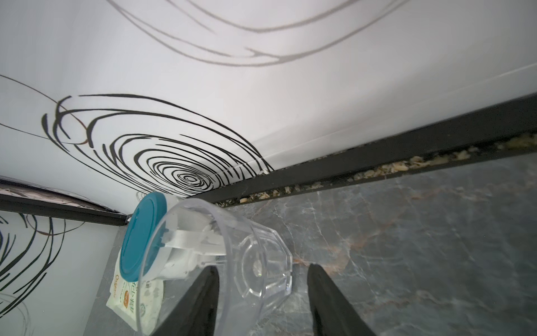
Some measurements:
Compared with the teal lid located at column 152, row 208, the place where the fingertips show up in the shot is lower.
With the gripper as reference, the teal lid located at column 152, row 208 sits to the left.
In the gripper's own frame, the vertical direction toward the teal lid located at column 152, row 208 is down.
